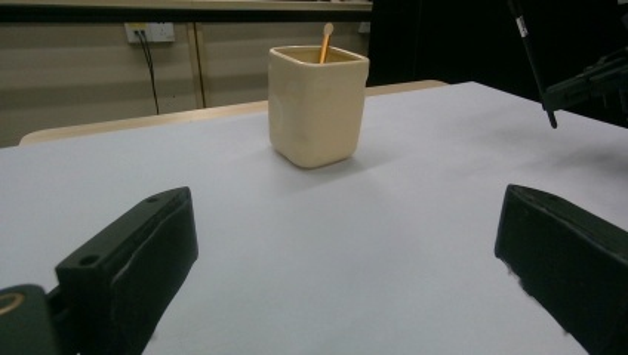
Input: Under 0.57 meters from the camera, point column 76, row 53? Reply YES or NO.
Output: NO.
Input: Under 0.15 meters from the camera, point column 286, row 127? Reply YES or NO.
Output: NO.
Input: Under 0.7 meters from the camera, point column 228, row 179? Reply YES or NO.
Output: YES.
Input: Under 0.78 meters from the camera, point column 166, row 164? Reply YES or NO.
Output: YES.
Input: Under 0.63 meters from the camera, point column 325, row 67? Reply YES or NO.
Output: YES.
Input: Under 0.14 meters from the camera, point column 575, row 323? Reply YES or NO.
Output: YES.
